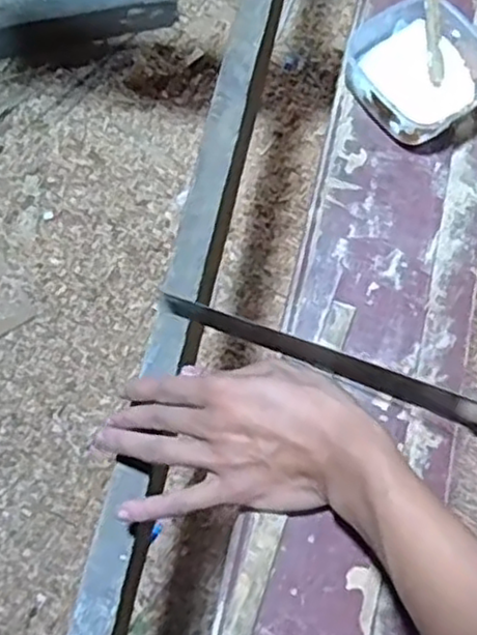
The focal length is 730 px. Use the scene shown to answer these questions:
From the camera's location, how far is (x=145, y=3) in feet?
3.778

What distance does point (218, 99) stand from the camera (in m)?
0.573

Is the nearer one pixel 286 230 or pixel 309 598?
pixel 309 598

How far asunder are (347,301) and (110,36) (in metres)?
0.882

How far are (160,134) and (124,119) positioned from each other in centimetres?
6.1

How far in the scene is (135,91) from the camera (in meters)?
1.157

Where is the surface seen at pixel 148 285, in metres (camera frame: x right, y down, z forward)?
(-0.132, -0.052, 1.084)

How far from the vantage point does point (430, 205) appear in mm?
508

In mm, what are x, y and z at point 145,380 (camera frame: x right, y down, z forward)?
(-59, 39, 475)

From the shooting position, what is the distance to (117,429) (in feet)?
1.584

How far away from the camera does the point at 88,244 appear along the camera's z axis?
1109 millimetres

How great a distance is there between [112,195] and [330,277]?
0.701 meters

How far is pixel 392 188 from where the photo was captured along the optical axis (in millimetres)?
510

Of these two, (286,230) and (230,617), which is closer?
(230,617)

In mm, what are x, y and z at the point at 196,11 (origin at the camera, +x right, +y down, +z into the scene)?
(-73, -535, 1220)

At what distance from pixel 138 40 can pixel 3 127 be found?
0.860 feet

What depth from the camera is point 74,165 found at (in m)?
1.134

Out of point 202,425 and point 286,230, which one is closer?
point 202,425

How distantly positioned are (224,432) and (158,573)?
1.998 feet

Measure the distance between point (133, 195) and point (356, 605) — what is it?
31.49 inches

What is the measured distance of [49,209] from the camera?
3.677ft
